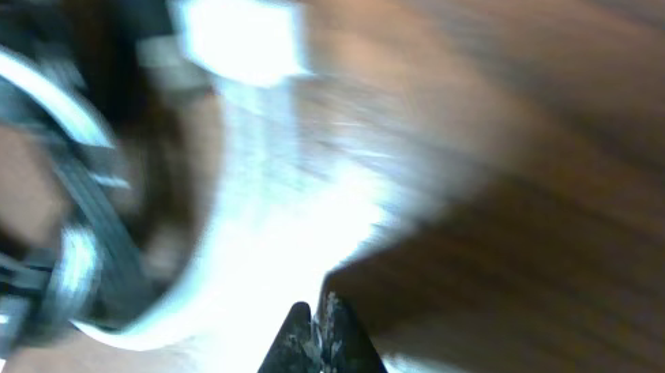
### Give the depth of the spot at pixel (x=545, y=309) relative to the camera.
The camera is 3.2 in from the spot at pixel (x=545, y=309).

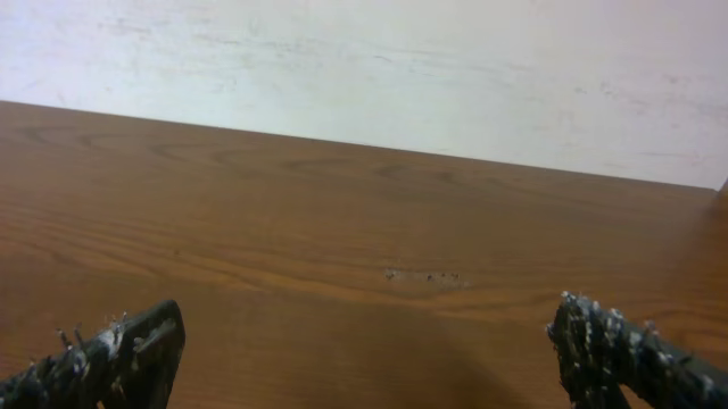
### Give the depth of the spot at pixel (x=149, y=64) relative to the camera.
The camera is 21.9 in from the spot at pixel (x=149, y=64).

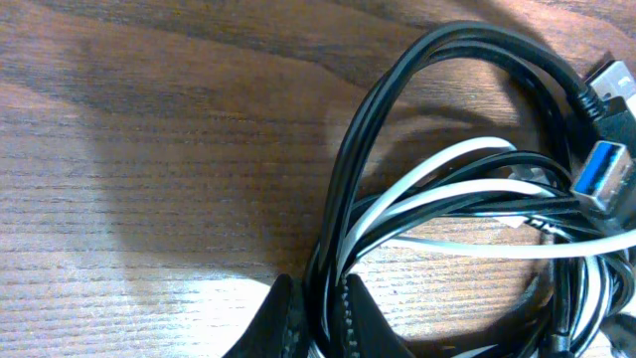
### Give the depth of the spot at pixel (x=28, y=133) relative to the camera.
The camera is 2.9 in from the spot at pixel (x=28, y=133).

